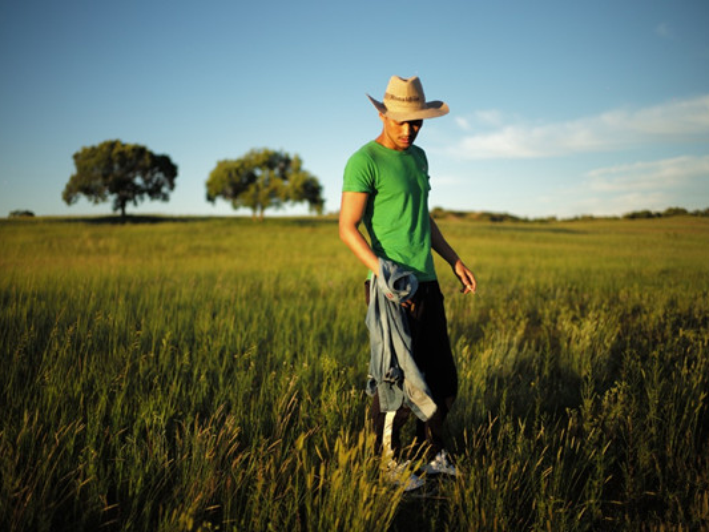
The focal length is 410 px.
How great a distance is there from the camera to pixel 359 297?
24.2 feet

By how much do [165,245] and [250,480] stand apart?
17.2m

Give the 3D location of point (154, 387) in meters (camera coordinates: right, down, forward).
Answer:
(-1.53, 0.93, 3.05)

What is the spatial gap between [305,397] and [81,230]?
23.0 m

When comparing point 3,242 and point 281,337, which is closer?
point 281,337

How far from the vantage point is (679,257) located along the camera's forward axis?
15595 mm

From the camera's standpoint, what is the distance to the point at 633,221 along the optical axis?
1449 inches

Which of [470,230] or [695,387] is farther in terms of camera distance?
[470,230]

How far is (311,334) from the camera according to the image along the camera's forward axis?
4359 mm

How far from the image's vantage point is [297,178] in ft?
172

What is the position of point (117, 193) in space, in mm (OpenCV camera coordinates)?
(-28557, -8736, 47703)

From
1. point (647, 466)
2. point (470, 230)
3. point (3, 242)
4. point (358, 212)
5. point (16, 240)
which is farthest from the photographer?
point (470, 230)

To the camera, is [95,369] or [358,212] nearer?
[358,212]

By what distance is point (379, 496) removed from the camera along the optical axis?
1704 millimetres

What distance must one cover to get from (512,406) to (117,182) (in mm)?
53590

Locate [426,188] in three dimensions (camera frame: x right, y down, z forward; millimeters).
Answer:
(409, -448, 2353)

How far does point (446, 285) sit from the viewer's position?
948 centimetres

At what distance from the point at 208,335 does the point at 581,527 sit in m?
3.50

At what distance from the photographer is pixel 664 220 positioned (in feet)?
94.0

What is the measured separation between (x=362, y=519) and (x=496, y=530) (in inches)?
26.7

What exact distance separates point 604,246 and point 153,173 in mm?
49833

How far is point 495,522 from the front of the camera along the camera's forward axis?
1.87 meters

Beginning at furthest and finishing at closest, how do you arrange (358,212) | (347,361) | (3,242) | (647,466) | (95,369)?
(3,242)
(347,361)
(95,369)
(647,466)
(358,212)
